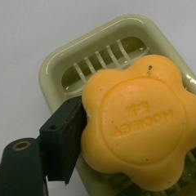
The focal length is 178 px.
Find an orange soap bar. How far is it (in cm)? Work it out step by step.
Pixel: (145, 130)
Edges: (104, 172), (176, 67)
Span in pixels = √((176 − 104)² + (172 − 67)²) = 127 px
True span ≈ 5.2 cm
Depth = focal length × true span ÷ span in pixels = 178 × 5.2 ÷ 127 = 7.3 cm
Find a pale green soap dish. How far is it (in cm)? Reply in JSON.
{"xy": [73, 61], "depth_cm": 12.0}
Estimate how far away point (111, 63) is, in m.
0.128
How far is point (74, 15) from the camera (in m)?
0.159
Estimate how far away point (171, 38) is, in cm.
14.7
